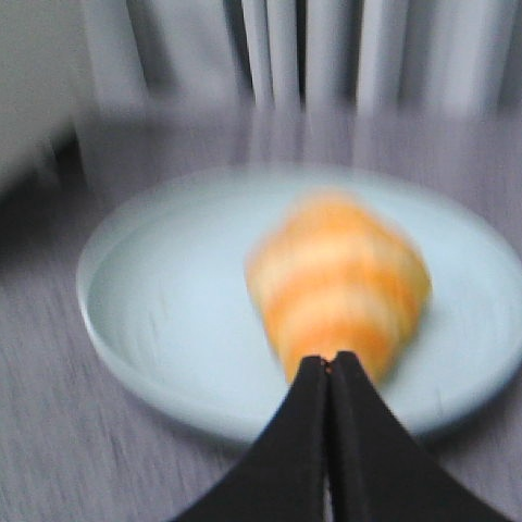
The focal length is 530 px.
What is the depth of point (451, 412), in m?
0.183
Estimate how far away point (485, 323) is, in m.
0.249
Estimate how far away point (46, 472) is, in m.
0.176
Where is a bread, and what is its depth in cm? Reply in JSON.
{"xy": [337, 282], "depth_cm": 21.3}
